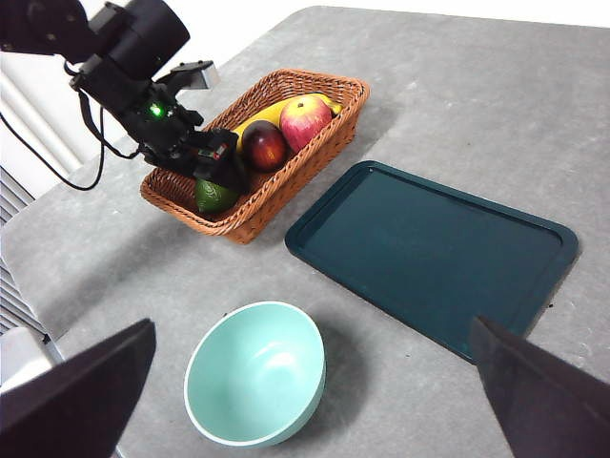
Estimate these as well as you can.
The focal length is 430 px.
(1) What's the camera's distance to the avocado? (Unit: centimetres)
Solution: 53.2 centimetres
(2) What's the camera's distance to the dark tray? (Unit: centimetres)
Solution: 43.6 centimetres
(3) Does the avocado fit in 2.7 centimetres of space side to side? Write 1 for yes and 0 for no.
Solution: 0
(4) Work out how far the avocado seen at (214,197) is from the dark tray seen at (429,252). (Unit: centimetres)
Solution: 26.5 centimetres
